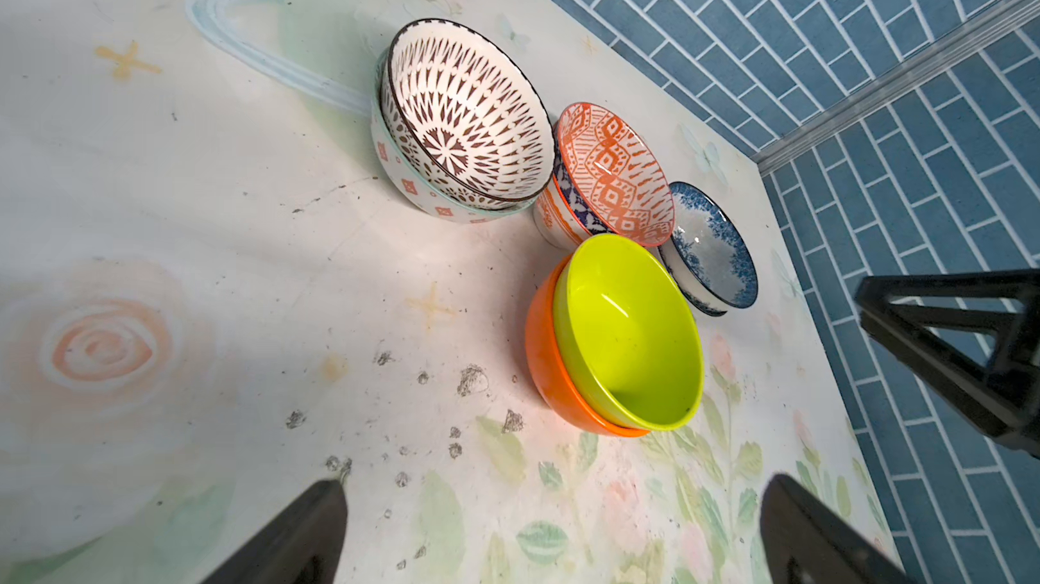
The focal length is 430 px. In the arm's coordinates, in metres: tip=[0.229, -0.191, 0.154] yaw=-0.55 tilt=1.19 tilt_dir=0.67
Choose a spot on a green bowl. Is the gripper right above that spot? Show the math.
Green bowl: pixel (626, 329)
Going straight down, the gripper lands at: (329, 516)
Error right in the image: about 0.154 m
Error up in the image: about 0.107 m
Image right, in the arm's axes = (cos(yaw), sin(yaw)) = (cos(-0.55), sin(-0.55)) = (0.853, -0.523)
Image up, in the arm's axes = (-sin(yaw), cos(yaw)) = (0.523, 0.853)
Move = error right * image right + error up * image up = 0.154 * (0.853, -0.523) + 0.107 * (0.523, 0.853) = (0.187, 0.011) m
New position = tip + move = (0.229, -0.191) + (0.187, 0.011) = (0.416, -0.180) m
Length of the move = sqrt(0.187^2 + 0.011^2) = 0.187 m
Lined up (within 0.02 m)? 0.187 >= 0.02, so no
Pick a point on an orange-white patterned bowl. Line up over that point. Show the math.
Orange-white patterned bowl: pixel (609, 174)
Going straight down, the gripper lands at: (329, 516)
Error right in the image: about 0.153 m
Error up in the image: about 0.243 m
Image right, in the arm's axes = (cos(yaw), sin(yaw)) = (cos(-0.55), sin(-0.55)) = (0.853, -0.523)
Image up, in the arm's axes = (-sin(yaw), cos(yaw)) = (0.523, 0.853)
Move = error right * image right + error up * image up = 0.153 * (0.853, -0.523) + 0.243 * (0.523, 0.853) = (0.258, 0.127) m
New position = tip + move = (0.229, -0.191) + (0.258, 0.127) = (0.487, -0.064) m
Length of the move = sqrt(0.258^2 + 0.127^2) = 0.288 m
Already lined up (within 0.02 m)? 0.288 >= 0.02, so no
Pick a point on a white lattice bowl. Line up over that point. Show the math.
White lattice bowl: pixel (464, 112)
Going straight down, the gripper lands at: (329, 516)
Error right in the image: about 0.016 m
Error up in the image: about 0.224 m
Image right, in the arm's axes = (cos(yaw), sin(yaw)) = (cos(-0.55), sin(-0.55)) = (0.853, -0.523)
Image up, in the arm's axes = (-sin(yaw), cos(yaw)) = (0.523, 0.853)
Move = error right * image right + error up * image up = 0.016 * (0.853, -0.523) + 0.224 * (0.523, 0.853) = (0.131, 0.183) m
New position = tip + move = (0.229, -0.191) + (0.131, 0.183) = (0.360, -0.008) m
Length of the move = sqrt(0.131^2 + 0.183^2) = 0.225 m
Already lined up (within 0.02 m)? 0.225 >= 0.02, so no
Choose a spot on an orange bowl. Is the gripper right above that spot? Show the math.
Orange bowl: pixel (549, 374)
Going straight down, the gripper lands at: (329, 516)
Error right in the image: about 0.085 m
Error up in the image: about 0.064 m
Image right, in the arm's axes = (cos(yaw), sin(yaw)) = (cos(-0.55), sin(-0.55)) = (0.853, -0.523)
Image up, in the arm's axes = (-sin(yaw), cos(yaw)) = (0.523, 0.853)
Move = error right * image right + error up * image up = 0.085 * (0.853, -0.523) + 0.064 * (0.523, 0.853) = (0.106, 0.010) m
New position = tip + move = (0.229, -0.191) + (0.106, 0.010) = (0.335, -0.181) m
Length of the move = sqrt(0.106^2 + 0.010^2) = 0.106 m
Lined up (within 0.02 m)? 0.106 >= 0.02, so no
